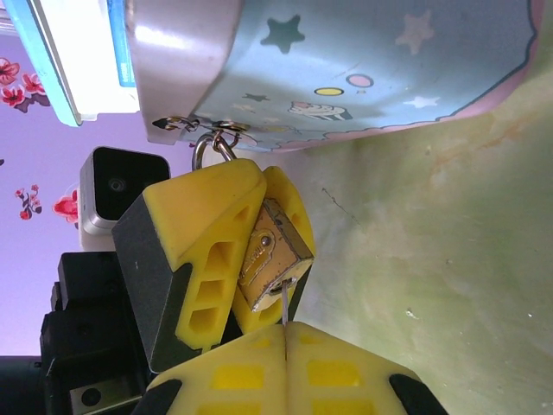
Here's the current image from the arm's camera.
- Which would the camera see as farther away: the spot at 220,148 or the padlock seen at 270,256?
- The spot at 220,148
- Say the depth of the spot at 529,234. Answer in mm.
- 78mm
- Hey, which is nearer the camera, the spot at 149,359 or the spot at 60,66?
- The spot at 149,359
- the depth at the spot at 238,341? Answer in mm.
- 79mm
